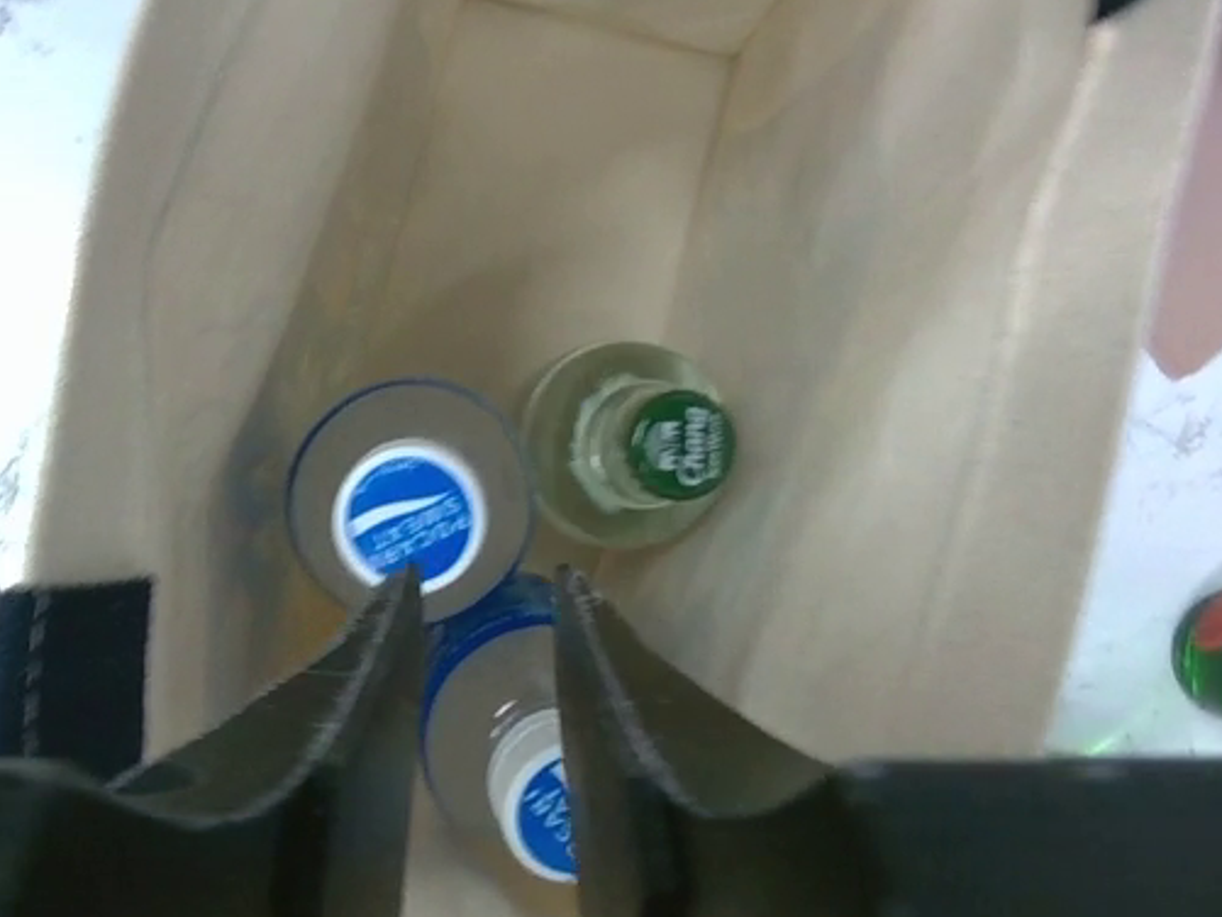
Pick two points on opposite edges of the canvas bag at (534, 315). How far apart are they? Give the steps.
Physical span ≈ 17.3 cm
Opposite edges: (74, 311), (1142, 322)
Apparent span = √((1142 − 74)² + (322 − 311)²) = 1068 px
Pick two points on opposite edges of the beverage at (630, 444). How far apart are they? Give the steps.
Physical span ≈ 6.1 cm
Opposite edges: (608, 344), (652, 542)
Apparent span = √((652 − 608)² + (542 − 344)²) = 203 px
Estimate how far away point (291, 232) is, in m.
0.218
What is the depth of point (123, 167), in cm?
15.5
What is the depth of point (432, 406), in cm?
22.8
